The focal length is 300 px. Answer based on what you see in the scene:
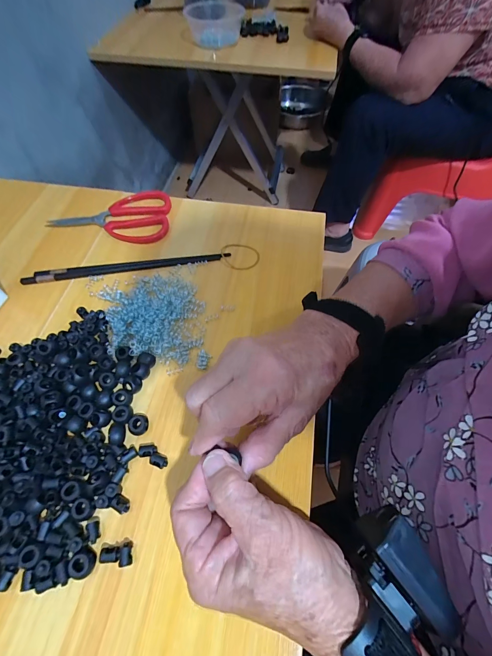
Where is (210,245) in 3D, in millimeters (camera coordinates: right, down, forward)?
(-46, -108, 393)

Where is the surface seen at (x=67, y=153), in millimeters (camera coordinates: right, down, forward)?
(-435, -426, 738)

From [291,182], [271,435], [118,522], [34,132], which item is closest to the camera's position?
[271,435]

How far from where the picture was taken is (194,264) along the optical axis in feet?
1.237

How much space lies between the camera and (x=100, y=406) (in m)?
0.276

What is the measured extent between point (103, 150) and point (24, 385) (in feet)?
2.728

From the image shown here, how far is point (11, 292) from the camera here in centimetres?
36.0

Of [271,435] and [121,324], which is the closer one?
[271,435]

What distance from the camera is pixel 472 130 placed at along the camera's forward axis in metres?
0.754

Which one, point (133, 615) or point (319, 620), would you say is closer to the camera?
point (319, 620)

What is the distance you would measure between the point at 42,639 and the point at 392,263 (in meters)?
0.399

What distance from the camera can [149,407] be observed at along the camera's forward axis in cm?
28.9

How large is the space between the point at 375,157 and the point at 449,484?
867mm

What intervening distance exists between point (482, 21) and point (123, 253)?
0.790 meters

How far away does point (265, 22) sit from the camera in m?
0.836

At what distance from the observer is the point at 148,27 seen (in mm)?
666

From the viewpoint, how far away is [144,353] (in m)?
0.302

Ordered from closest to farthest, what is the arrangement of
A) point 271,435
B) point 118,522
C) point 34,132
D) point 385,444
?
point 271,435 < point 118,522 < point 385,444 < point 34,132

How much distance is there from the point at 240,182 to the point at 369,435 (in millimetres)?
1217

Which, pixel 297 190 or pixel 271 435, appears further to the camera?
pixel 297 190

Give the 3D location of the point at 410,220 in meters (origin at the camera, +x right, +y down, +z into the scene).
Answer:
(0.664, -0.433, 1.206)

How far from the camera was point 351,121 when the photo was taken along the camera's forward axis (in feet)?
2.317

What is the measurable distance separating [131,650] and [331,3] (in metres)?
1.196
